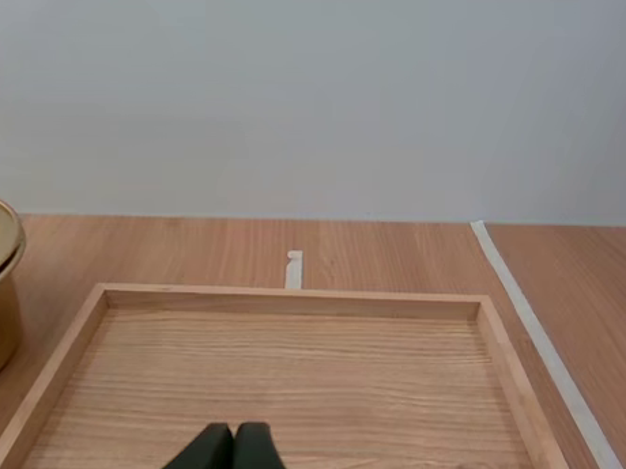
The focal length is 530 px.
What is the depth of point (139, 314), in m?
0.345
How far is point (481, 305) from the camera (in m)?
0.334
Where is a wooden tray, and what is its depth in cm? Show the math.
Pixel: (396, 400)
Edge pixels: (23, 401), (546, 422)
Apparent size = sqrt((546 - 23)**2 + (422 - 401)**2) = 523 px
Actual size ~ 25.6 cm
Distance = focal length * actual size / apparent size = 530 * 25.6 / 523 = 25.9 cm
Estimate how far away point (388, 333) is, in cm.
33.3
